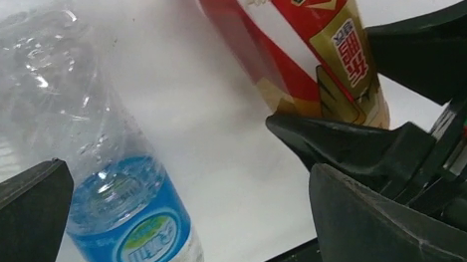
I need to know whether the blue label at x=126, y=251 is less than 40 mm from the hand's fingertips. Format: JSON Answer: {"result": false}
